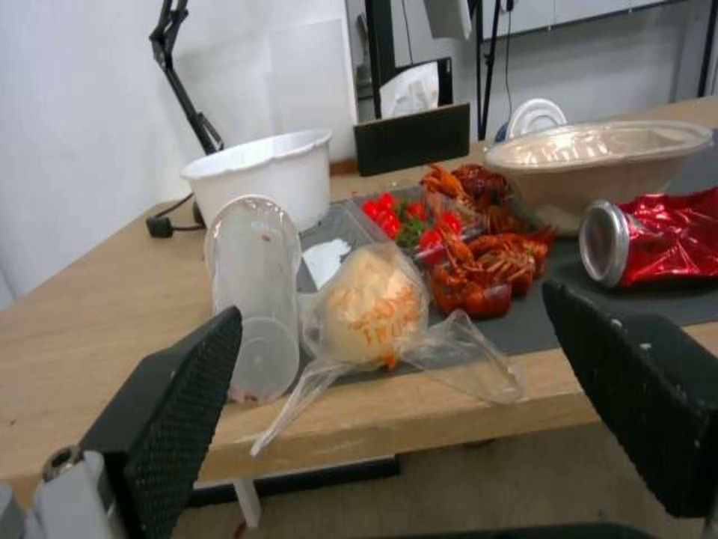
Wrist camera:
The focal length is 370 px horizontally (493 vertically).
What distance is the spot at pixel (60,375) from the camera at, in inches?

Maybe 13.0 inches.

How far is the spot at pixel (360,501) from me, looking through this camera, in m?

Around 1.058 meters.

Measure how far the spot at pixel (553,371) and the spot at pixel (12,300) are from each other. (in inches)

About 44.0 inches, straight-line.

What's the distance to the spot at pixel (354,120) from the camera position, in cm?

78.8 centimeters.

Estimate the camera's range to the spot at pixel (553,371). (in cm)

Around 23.6 centimeters.

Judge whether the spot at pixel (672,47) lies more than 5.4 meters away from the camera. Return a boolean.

False

